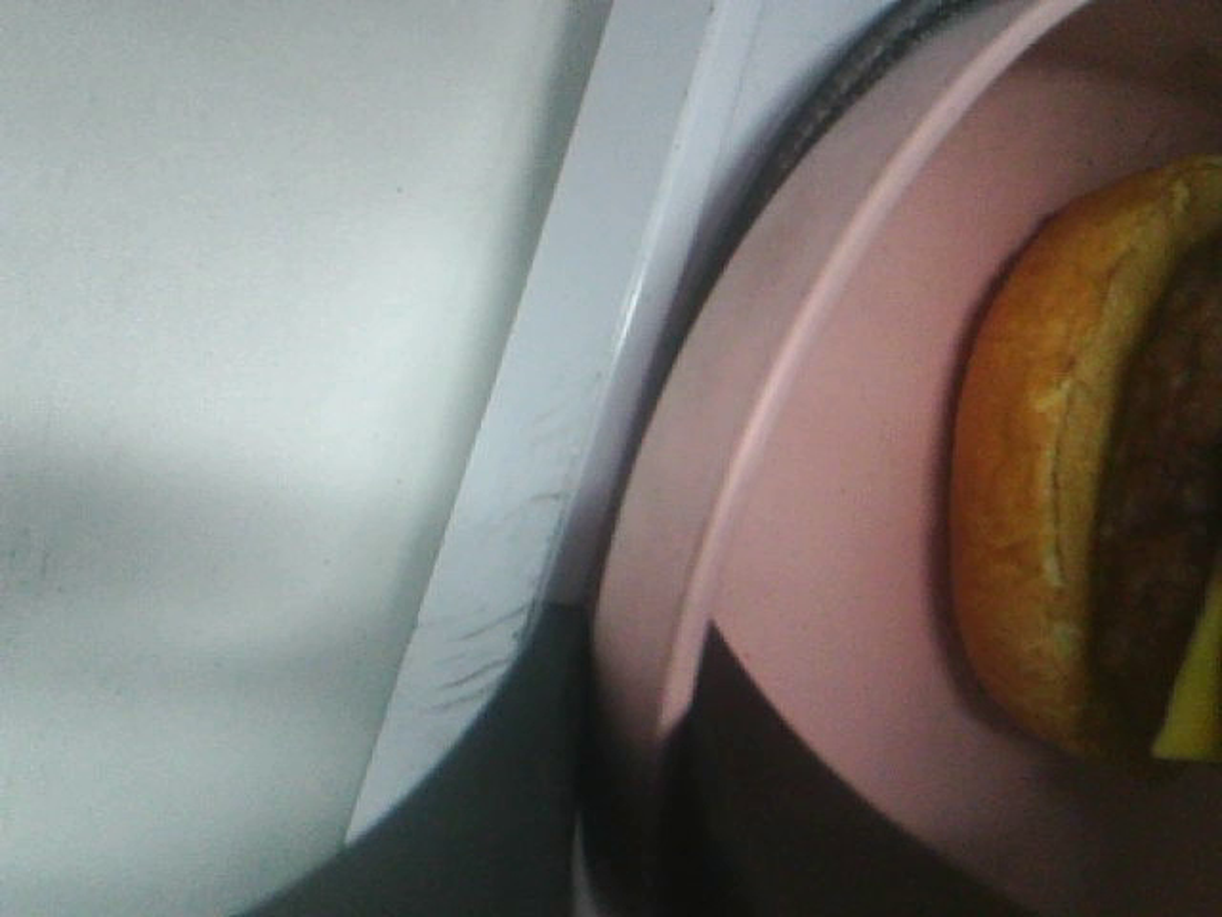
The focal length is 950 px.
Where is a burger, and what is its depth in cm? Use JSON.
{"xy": [1070, 478], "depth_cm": 13.6}
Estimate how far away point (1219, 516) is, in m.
0.126
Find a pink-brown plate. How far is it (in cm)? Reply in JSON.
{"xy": [802, 438], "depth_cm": 13.9}
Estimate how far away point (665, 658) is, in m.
0.089
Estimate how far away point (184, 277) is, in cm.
14.1
